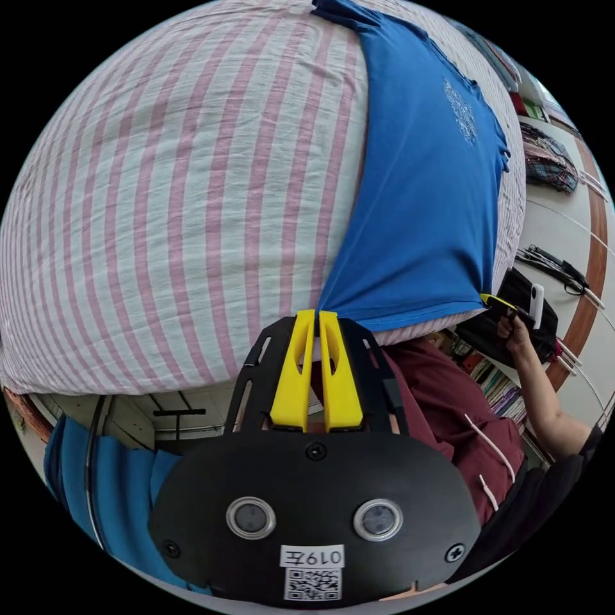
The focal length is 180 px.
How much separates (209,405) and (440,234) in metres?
1.462

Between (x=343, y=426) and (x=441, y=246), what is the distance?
33.4cm

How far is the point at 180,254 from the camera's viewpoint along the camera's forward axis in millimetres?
146

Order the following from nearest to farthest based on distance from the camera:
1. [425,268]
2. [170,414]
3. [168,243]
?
1. [168,243]
2. [425,268]
3. [170,414]

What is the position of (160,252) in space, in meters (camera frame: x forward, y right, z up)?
(0.136, -0.147, 0.059)

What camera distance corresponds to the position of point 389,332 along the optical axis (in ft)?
1.030

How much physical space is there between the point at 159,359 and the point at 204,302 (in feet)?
0.337

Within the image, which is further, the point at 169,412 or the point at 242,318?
the point at 169,412

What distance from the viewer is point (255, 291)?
0.640 ft

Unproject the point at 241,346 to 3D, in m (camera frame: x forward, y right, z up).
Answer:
(0.217, -0.087, -0.043)

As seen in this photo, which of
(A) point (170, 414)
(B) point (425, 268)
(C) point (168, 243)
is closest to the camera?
(C) point (168, 243)

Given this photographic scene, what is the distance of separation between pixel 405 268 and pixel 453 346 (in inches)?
86.97

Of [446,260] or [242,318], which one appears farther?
[446,260]

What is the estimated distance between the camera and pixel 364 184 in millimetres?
175

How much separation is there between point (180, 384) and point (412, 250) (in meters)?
0.395

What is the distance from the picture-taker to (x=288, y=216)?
17.2 cm

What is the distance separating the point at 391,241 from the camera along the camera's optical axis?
22.2cm

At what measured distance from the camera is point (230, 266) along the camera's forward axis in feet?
0.564

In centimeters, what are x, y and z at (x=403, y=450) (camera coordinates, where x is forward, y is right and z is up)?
(4.4, 3.1, -4.6)

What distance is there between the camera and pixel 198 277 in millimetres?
163

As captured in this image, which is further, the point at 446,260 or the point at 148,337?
the point at 446,260

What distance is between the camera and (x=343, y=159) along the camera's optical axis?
0.157 metres

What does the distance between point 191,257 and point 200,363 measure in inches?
5.27
